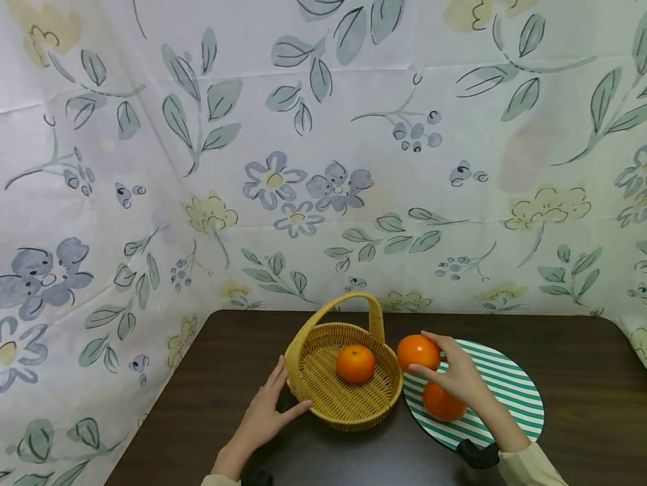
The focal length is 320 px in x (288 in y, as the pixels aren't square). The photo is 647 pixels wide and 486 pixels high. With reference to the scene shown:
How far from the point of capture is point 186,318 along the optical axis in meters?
0.745

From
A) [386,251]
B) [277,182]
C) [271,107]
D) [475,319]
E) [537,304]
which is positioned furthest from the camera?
[475,319]

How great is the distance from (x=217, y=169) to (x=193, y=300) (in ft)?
1.285

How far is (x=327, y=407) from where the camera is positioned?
594 millimetres

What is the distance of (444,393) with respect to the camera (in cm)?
51.7

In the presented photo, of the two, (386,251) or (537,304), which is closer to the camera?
(386,251)

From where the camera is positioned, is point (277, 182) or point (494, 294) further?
point (494, 294)

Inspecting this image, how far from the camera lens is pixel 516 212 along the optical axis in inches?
21.48

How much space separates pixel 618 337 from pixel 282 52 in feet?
3.081

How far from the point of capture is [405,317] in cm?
87.1

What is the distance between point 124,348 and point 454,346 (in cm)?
56.3

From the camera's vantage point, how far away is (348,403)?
600mm

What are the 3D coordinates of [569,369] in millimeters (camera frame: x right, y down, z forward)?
(517, 295, 628)

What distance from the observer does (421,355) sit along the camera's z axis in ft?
1.757

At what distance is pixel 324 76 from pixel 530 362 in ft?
2.420

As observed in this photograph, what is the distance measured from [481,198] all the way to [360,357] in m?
0.396

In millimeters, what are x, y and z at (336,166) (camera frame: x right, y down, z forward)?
(22, -143, 534)

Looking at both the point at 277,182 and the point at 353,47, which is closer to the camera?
the point at 353,47

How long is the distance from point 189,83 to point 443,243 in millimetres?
521

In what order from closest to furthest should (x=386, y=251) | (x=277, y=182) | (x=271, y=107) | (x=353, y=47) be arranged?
(x=353, y=47)
(x=271, y=107)
(x=277, y=182)
(x=386, y=251)

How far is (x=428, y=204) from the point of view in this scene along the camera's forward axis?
552 millimetres

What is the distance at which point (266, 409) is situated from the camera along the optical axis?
52.7 cm

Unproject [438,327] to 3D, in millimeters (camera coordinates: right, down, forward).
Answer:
(302, 247, 811)
